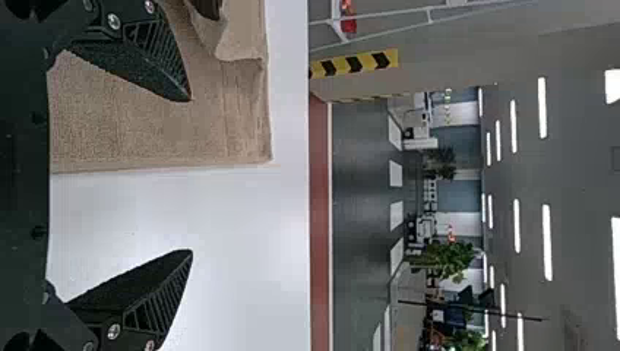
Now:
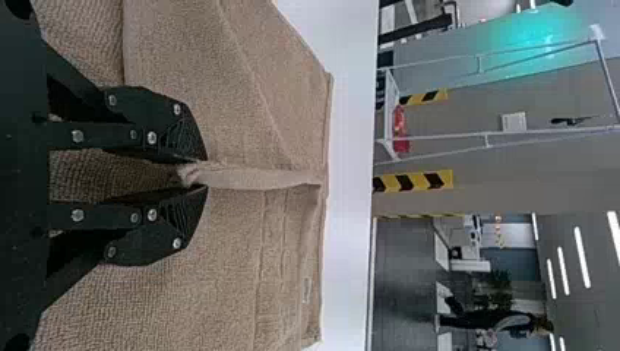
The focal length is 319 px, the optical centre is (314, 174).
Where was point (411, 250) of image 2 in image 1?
[366, 133]
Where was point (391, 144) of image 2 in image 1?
[339, 24]
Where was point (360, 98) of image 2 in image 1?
out of view
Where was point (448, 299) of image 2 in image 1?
[400, 174]
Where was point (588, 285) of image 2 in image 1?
[515, 151]
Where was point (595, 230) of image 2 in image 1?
[527, 101]
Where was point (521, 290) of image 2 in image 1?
[463, 162]
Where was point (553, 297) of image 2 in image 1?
[488, 164]
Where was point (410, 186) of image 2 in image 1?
[358, 67]
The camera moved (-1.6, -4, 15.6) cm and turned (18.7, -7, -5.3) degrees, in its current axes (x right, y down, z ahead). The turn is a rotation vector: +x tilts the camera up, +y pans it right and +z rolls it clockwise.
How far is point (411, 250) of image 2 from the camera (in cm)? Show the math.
Same point in image 1: (366, 133)
Lens distortion: small
Without the rotation = (366, 133) rotated by (-18.7, 7, 5.3) degrees = (407, 246)
Shift in x = 407 − 411 = -4 px, too small to triangulate
Depth by eye ≈ 441.8 cm
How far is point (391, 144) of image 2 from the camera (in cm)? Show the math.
Same point in image 1: (339, 24)
Lens distortion: small
Without the rotation = (339, 24) rotated by (-18.7, 7, 5.3) degrees = (383, 141)
Shift in x = 383 − 391 = -8 px, too small to triangulate
Depth by eye ≈ 195.5 cm
